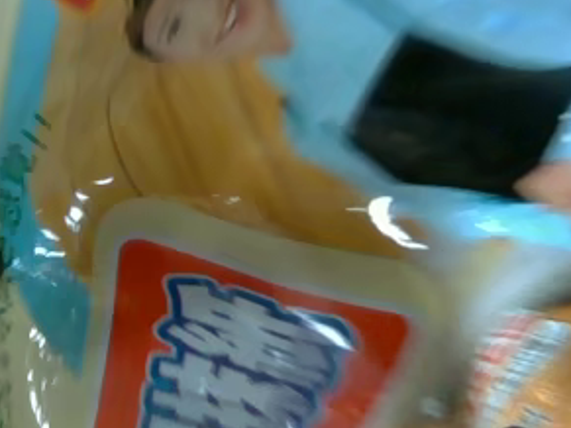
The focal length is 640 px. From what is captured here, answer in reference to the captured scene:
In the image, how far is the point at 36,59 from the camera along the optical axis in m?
0.098

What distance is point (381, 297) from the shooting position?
105 mm

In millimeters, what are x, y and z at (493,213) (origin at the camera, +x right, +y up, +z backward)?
(32, 0, -103)

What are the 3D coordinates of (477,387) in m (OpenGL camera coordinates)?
(0.033, -0.030, -0.112)

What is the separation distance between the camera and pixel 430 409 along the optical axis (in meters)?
0.112

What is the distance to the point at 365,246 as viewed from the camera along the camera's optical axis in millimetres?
104

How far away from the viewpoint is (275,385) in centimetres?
10.7

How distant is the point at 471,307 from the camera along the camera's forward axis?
0.108m

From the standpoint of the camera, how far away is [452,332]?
0.357ft

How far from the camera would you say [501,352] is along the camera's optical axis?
111mm

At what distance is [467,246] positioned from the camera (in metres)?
0.105

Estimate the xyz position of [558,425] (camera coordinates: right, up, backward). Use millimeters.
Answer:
(48, -37, -115)
